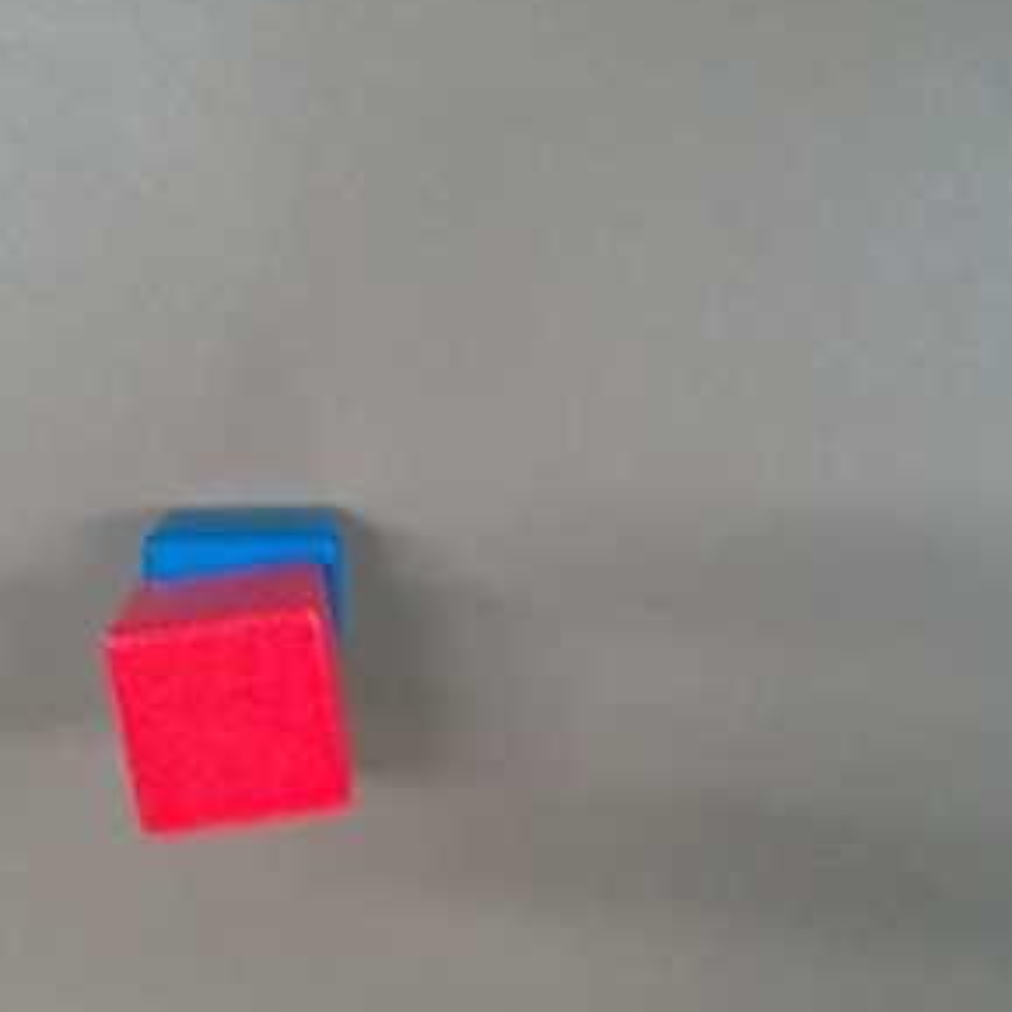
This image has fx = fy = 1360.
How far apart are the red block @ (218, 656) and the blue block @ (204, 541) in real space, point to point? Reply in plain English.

Approximately 51 mm.

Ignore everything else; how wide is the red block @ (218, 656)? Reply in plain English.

It's about 49 mm across.

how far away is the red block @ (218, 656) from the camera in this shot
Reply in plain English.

Depth: 303 mm.

